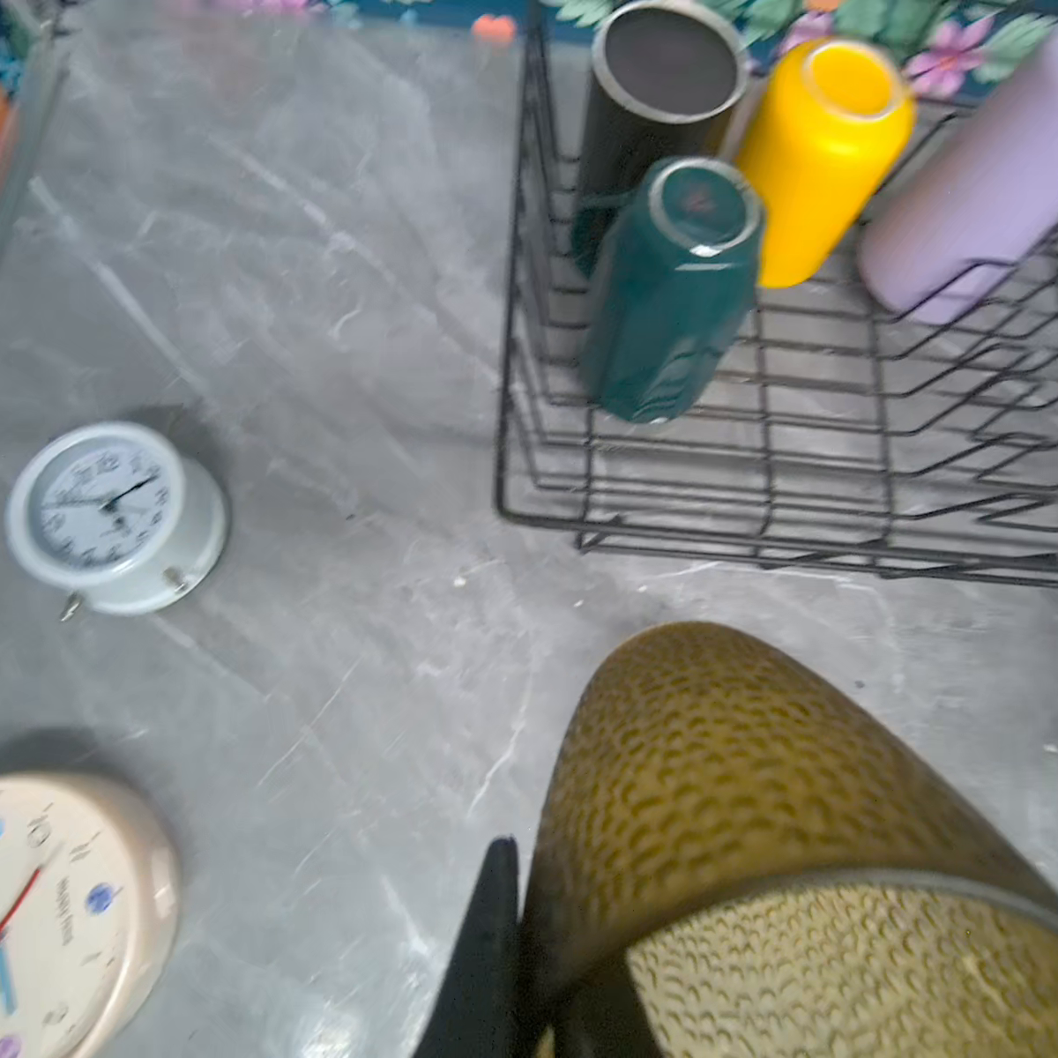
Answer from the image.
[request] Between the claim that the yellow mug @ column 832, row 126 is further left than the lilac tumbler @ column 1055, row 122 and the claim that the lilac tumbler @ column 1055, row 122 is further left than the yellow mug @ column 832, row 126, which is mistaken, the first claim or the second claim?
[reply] The second claim
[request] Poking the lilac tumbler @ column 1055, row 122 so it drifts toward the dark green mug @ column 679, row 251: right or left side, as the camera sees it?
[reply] Right
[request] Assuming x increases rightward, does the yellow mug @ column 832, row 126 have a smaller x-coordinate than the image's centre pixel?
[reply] No
